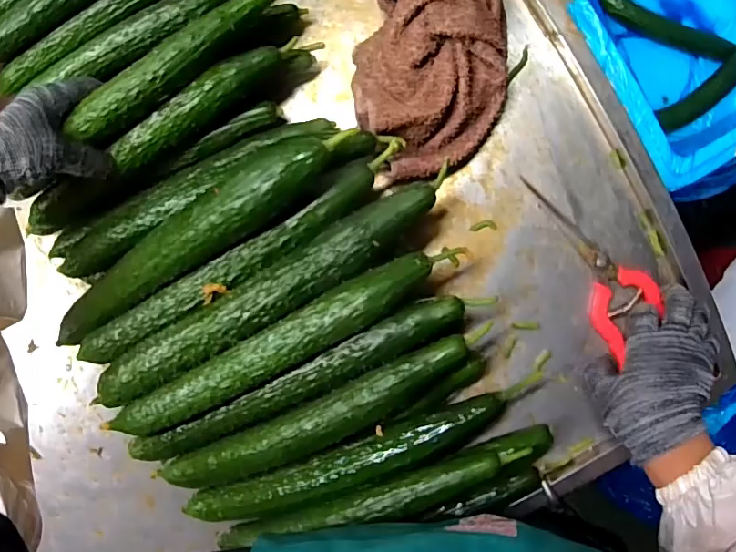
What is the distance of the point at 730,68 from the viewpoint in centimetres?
62.4

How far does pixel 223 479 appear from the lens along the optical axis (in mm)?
404

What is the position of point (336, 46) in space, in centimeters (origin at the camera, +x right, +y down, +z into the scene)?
(-2.6, -19.1, 43.9)

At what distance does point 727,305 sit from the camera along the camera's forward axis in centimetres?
57.1

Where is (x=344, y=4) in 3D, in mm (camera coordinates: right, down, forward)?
(-19, -232, 440)

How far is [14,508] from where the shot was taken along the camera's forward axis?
26.0 centimetres

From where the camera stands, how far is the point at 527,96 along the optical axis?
434mm

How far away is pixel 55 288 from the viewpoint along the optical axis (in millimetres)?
473

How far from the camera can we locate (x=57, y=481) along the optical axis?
483mm

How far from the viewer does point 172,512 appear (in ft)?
1.55

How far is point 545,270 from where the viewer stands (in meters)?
0.44

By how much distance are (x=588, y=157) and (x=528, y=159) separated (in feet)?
0.18

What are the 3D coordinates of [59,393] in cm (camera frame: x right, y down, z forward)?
(-29.7, 12.3, 47.9)
